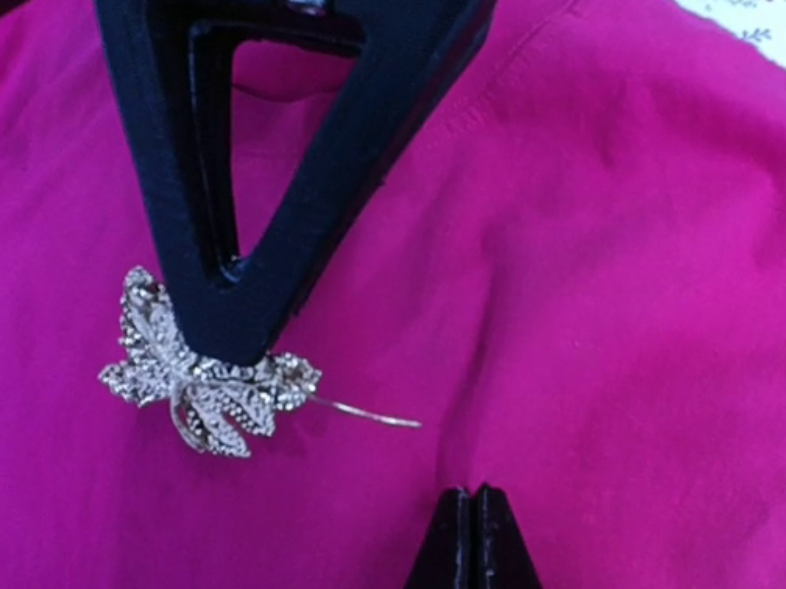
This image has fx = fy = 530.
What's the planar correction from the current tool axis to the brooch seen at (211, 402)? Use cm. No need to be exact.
5 cm left and 2 cm up.

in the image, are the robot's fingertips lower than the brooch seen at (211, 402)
Yes.

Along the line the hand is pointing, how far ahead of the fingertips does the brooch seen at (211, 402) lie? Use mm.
5 mm.

